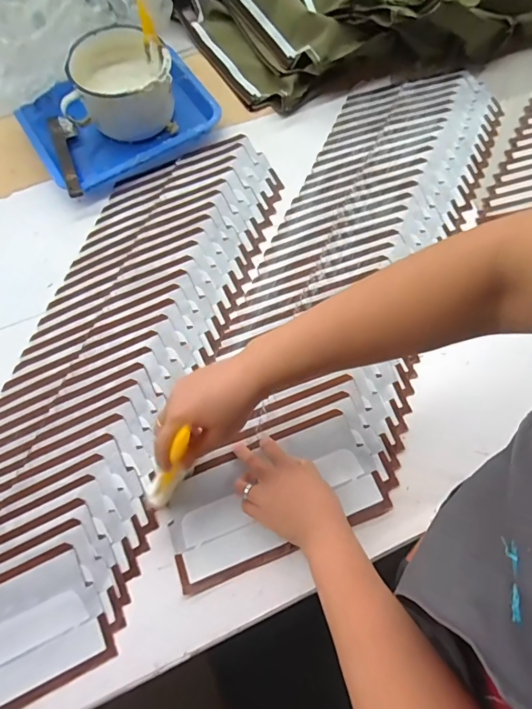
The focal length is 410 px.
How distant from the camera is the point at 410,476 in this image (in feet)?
1.601

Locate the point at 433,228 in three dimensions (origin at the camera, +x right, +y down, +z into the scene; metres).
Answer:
(0.251, -0.188, 0.616)

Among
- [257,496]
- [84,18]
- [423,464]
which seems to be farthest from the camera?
[84,18]

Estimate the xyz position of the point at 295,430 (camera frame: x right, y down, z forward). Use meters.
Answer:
(0.035, 0.092, 0.498)

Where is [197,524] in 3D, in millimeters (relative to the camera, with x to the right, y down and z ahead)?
(-77, 193, 467)

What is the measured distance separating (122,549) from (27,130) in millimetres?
624

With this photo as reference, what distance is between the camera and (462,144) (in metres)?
0.671

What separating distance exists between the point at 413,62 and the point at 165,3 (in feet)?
1.394

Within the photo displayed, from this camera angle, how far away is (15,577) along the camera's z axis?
437 millimetres

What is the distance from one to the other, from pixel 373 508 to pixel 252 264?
14.26 inches

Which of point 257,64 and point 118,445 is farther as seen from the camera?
point 257,64

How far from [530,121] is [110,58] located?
695mm

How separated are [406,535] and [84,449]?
0.389 meters

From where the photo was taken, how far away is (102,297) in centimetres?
56.3

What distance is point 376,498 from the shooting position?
1.557ft

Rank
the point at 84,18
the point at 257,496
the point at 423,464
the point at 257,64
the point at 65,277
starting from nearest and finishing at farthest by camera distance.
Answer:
the point at 257,496 → the point at 423,464 → the point at 65,277 → the point at 84,18 → the point at 257,64

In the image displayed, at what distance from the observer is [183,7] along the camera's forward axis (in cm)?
75.3

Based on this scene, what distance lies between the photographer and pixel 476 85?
0.719m

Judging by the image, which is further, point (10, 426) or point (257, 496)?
point (10, 426)

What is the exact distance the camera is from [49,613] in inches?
16.89

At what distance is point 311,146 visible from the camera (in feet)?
2.215

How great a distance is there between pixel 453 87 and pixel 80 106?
629 mm

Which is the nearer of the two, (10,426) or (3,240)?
(10,426)
